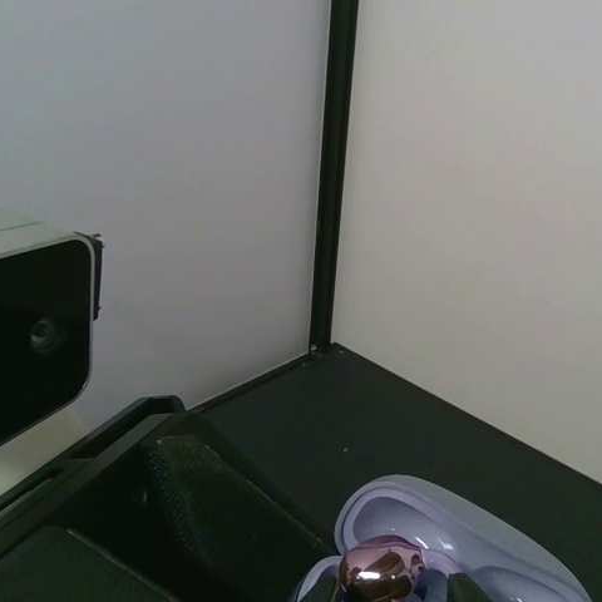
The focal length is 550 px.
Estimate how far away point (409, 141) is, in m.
0.792
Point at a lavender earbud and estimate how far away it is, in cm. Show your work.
Location: (383, 565)
Edges: (339, 568), (424, 568)
Size in pixels = 424 - 339 = 85 px
Actual size ≈ 1.9 cm
Distance = focal length · actual size / size in pixels = 550 · 1.9 / 85 = 12.3 cm
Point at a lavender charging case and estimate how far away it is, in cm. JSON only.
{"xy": [401, 507], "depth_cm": 12.5}
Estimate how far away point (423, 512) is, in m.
0.123
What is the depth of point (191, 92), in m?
0.667
